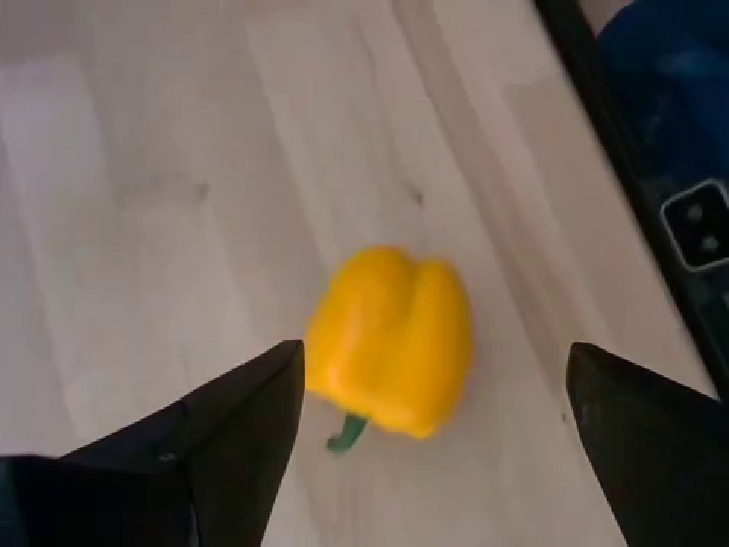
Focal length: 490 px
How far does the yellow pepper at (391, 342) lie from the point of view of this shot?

19.3 cm or so.

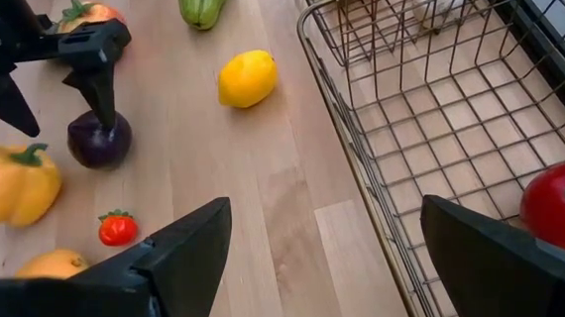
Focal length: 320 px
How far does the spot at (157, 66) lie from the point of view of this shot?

42.6 cm or so.

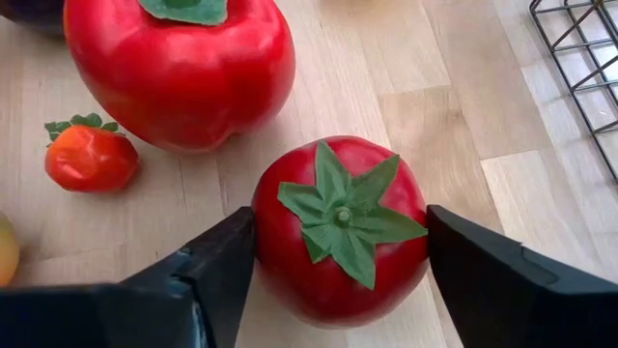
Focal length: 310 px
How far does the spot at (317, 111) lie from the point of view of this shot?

17.4 cm or so.

